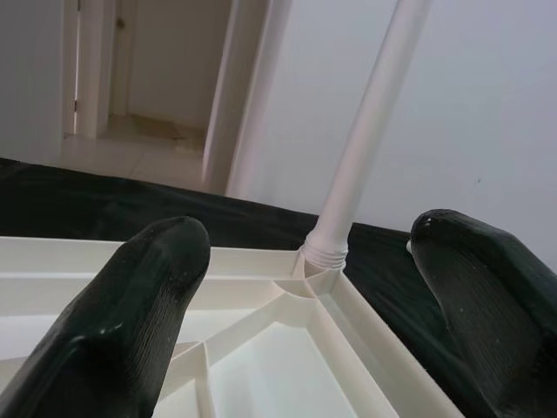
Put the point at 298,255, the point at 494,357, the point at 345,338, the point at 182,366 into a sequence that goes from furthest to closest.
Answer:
the point at 298,255
the point at 345,338
the point at 182,366
the point at 494,357

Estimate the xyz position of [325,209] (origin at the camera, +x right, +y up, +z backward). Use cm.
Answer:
(4.6, -0.1, -37.5)

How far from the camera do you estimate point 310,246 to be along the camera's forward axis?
37.6 cm

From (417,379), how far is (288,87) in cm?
52.0

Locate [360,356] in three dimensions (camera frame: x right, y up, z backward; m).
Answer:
(0.068, -0.127, -0.304)

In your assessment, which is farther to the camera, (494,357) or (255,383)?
(255,383)

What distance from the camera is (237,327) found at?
11.11 inches

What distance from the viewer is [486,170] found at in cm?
76.9

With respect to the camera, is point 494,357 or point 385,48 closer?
point 494,357

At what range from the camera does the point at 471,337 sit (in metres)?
0.075

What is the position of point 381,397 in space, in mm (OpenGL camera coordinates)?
(73, -137, -256)

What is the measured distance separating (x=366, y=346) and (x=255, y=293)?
11.2 centimetres

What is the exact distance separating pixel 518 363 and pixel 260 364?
242 millimetres

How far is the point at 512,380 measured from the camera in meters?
0.064

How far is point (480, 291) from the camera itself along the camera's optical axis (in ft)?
0.232

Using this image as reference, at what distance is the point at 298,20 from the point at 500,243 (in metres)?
0.626

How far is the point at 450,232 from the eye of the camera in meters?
0.082

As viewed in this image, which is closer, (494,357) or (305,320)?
(494,357)

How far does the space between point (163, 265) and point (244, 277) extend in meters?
0.294

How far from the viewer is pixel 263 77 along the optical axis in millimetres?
677

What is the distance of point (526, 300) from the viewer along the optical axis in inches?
2.38

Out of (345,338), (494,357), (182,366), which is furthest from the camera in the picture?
(345,338)

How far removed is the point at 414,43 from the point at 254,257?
0.246 meters
